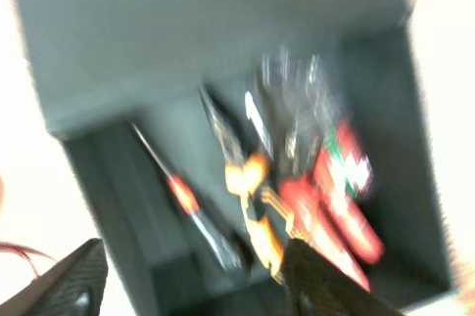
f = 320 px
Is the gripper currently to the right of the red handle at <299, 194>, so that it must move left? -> No
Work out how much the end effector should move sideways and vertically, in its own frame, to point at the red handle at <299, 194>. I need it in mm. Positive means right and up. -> (71, -59)
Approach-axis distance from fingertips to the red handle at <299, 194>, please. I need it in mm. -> 113
